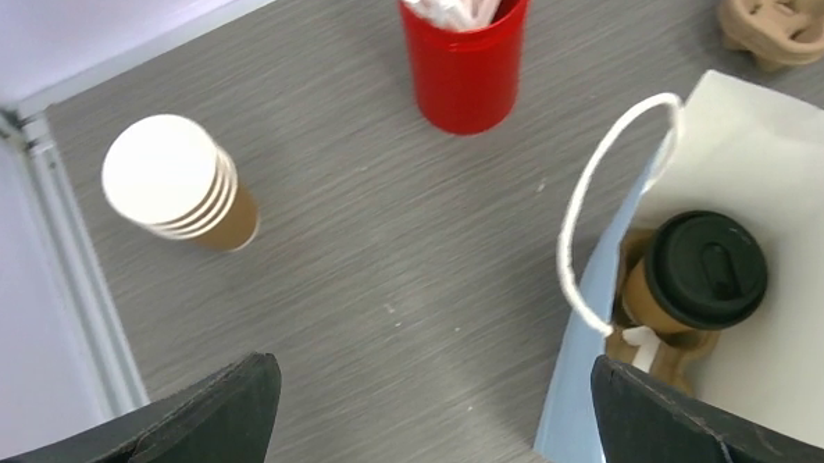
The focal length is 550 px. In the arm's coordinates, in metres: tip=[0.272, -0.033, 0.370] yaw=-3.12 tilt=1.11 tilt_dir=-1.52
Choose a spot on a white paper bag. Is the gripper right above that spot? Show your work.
White paper bag: pixel (788, 167)
Where the gripper would land: (468, 410)
Error right in the picture: about 0.193 m
Error up in the picture: about 0.128 m
Picture right, in the arm's axes = (cos(yaw), sin(yaw)) = (cos(-3.12), sin(-3.12)) = (-1.000, -0.022)
Picture up, in the arm's axes = (-sin(yaw), cos(yaw)) = (0.022, -1.000)
Move = error right * picture right + error up * picture up = 0.193 * (-1.000, -0.022) + 0.128 * (0.022, -1.000) = (-0.190, -0.132) m
Target = tip + move = (0.272, -0.033) + (-0.190, -0.132) = (0.082, -0.165) m
Distance to move = sqrt((-0.190)^2 + (-0.132)^2) = 0.231 m
Lined up (within 0.02 m)? 0.231 >= 0.02, so no
